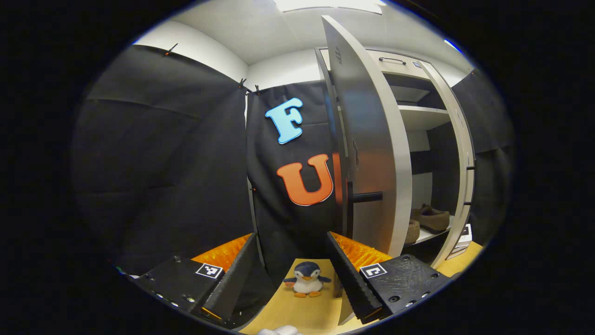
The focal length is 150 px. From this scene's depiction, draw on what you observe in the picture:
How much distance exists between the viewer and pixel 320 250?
0.85 m

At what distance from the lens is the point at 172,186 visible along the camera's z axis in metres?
0.40

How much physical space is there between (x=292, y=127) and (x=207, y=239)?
2.744 feet

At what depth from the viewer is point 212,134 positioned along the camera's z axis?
0.60m

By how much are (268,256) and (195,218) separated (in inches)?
26.56

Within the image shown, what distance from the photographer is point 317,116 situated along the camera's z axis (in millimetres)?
857

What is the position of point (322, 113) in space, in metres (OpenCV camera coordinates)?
(0.160, -0.398, 0.852)

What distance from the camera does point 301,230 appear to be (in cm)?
87.1

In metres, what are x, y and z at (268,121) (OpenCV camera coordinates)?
(-0.177, -0.350, 0.894)

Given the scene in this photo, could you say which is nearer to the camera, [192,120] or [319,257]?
[192,120]

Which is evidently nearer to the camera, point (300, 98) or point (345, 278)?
point (345, 278)

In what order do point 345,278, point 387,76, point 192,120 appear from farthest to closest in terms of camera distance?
point 192,120, point 387,76, point 345,278

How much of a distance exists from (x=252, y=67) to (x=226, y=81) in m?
0.89

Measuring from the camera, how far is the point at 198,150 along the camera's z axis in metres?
0.53

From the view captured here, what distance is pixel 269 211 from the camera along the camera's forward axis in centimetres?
89.1

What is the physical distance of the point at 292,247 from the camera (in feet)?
2.90

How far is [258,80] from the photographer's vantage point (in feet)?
3.74

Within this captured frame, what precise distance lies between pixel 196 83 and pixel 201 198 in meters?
0.61

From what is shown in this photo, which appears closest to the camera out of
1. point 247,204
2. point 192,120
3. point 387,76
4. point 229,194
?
point 387,76

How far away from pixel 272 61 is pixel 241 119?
1.06 meters

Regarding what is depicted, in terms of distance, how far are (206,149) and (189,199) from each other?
10.20 inches

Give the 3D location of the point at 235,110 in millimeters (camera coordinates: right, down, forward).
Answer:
(-351, -383, 740)

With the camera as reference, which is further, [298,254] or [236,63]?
[236,63]
